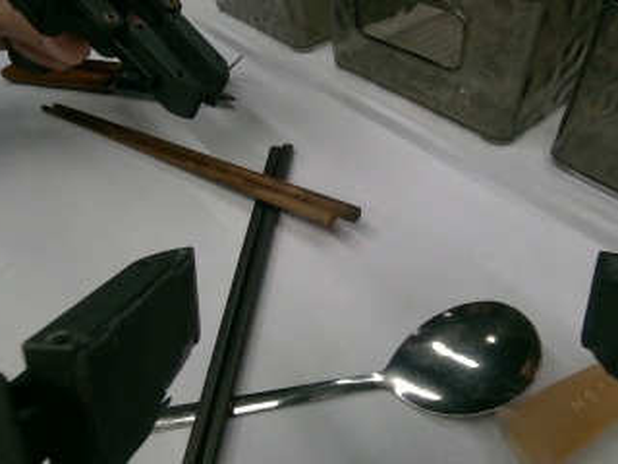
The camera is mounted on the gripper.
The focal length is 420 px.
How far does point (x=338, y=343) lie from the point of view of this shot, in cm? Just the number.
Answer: 15.8
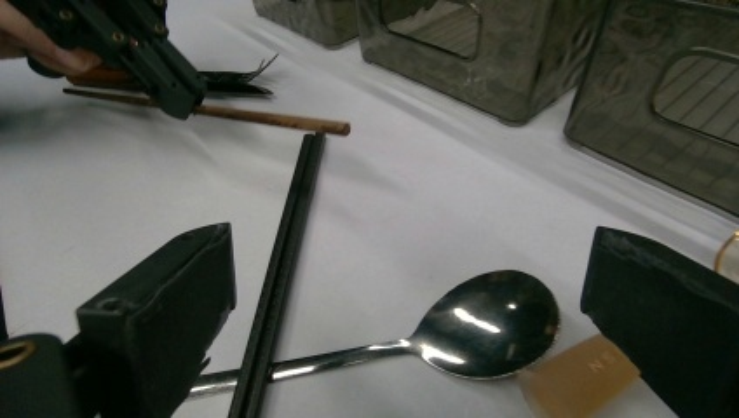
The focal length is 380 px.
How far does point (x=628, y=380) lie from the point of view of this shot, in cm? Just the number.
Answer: 11.4
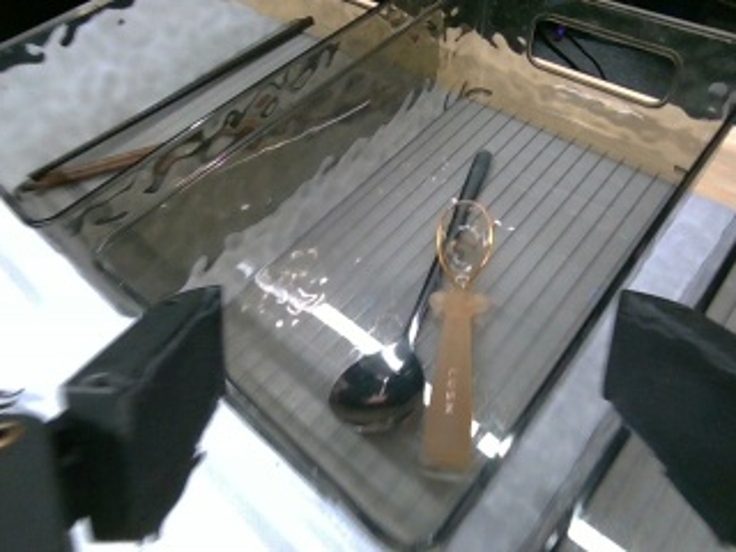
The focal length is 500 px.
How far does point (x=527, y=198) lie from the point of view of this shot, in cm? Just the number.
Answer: 27.8
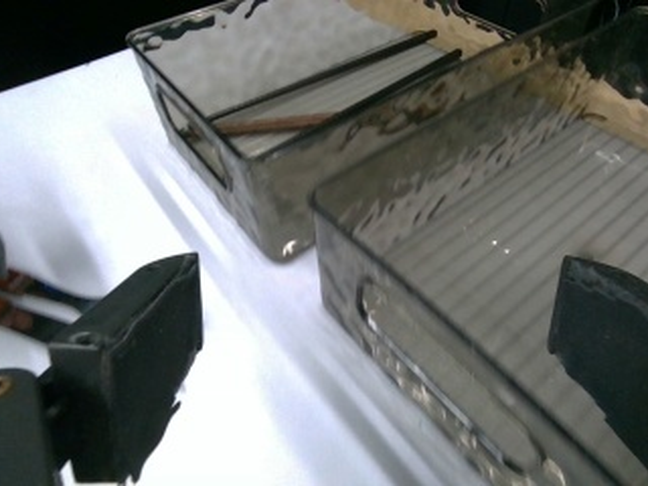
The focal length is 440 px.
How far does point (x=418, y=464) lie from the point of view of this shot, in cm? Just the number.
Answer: 17.9
